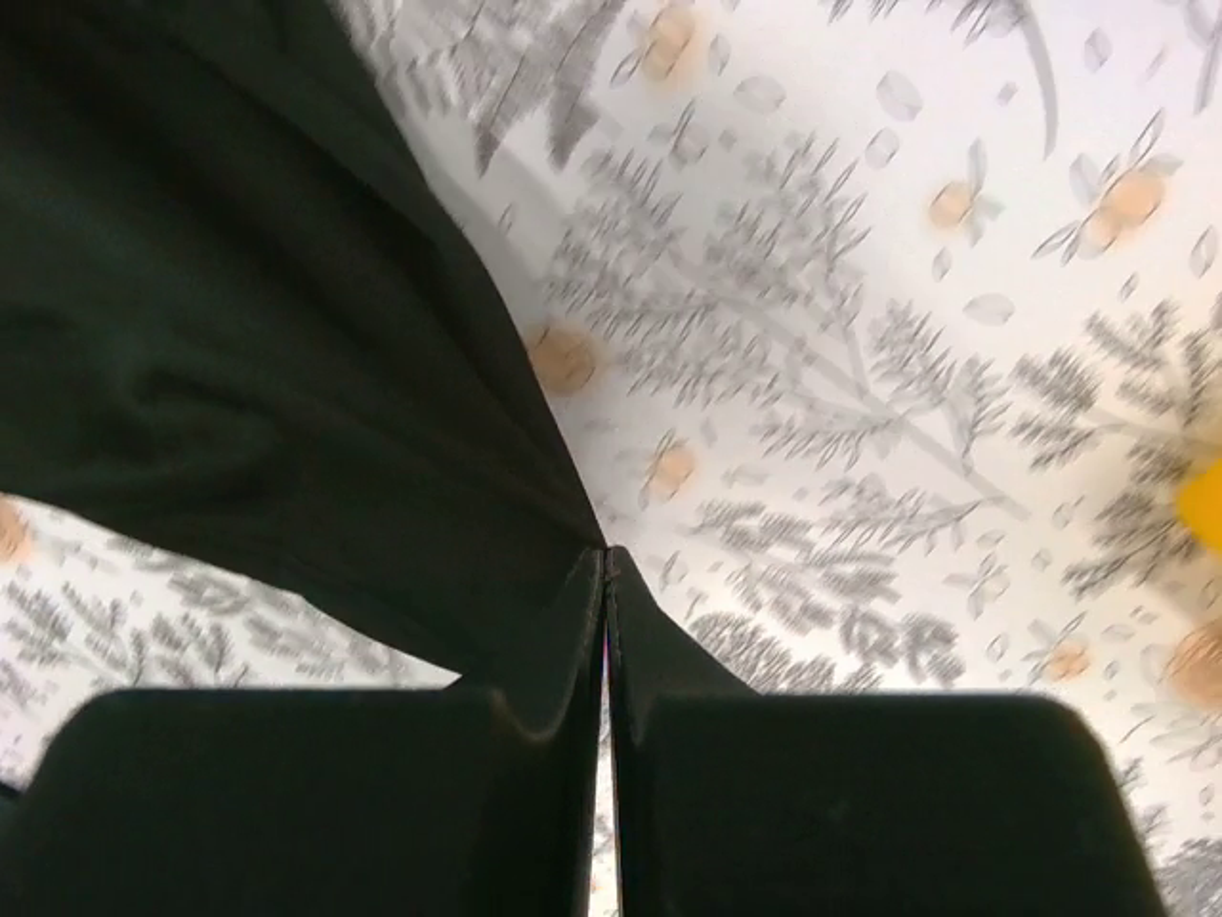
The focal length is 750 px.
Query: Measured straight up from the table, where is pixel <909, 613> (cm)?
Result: Its height is 0.0cm.
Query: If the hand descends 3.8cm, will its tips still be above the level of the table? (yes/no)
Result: Yes.
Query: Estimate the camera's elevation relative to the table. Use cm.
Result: It's 19.5cm up.
